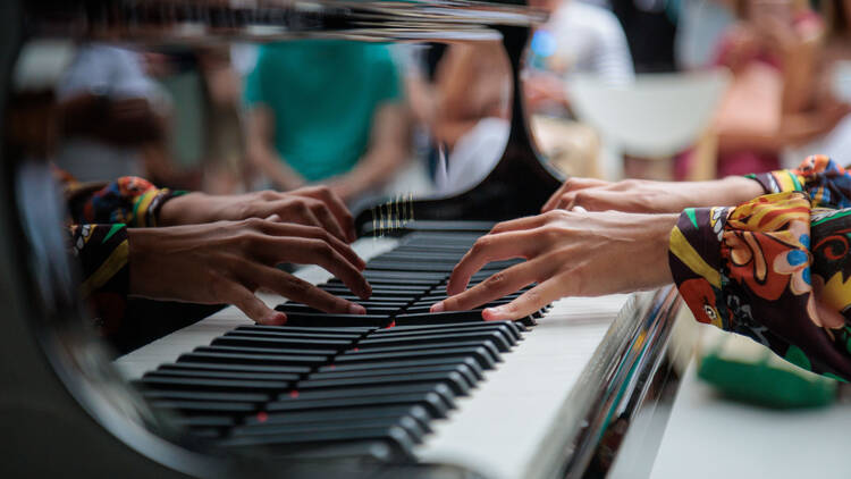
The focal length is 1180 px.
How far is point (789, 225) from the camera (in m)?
0.942
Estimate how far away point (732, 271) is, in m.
0.966
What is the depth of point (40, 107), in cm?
70.5
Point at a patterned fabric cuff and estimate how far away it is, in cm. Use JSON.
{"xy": [699, 261], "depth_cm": 98.4}
